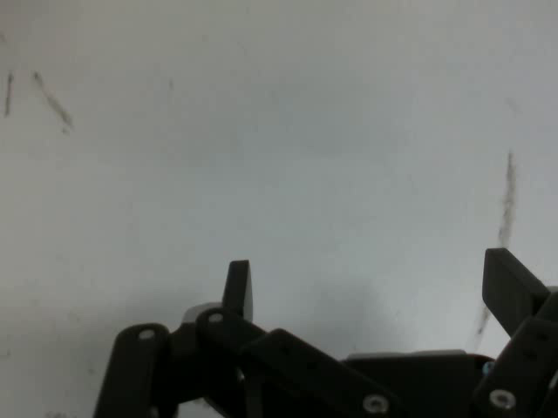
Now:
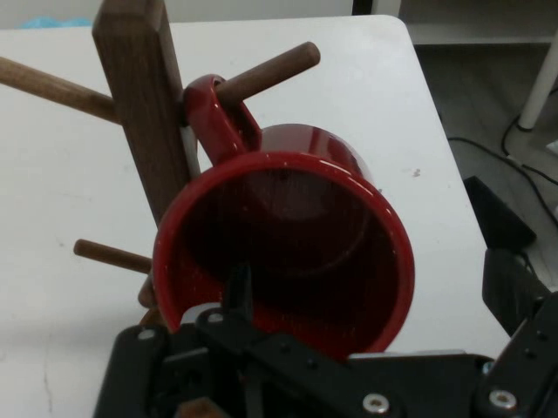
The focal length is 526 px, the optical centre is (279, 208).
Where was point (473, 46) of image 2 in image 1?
out of view
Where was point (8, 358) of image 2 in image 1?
out of view
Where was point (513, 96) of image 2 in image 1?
out of view
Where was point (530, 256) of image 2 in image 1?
out of view
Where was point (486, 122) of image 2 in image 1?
out of view
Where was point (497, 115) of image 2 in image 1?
out of view
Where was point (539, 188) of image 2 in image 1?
out of view
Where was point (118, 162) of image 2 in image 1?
out of view
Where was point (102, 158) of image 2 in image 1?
out of view
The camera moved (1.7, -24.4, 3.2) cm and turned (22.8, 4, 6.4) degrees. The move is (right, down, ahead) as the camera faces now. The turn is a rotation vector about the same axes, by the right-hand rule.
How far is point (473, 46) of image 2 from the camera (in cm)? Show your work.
Match in image 1: out of view, so can't triangulate
Depth by eye ≈ 162.6 cm
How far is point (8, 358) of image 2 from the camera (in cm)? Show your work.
Match in image 1: out of view, so can't triangulate
Depth by eye ≈ 42.6 cm
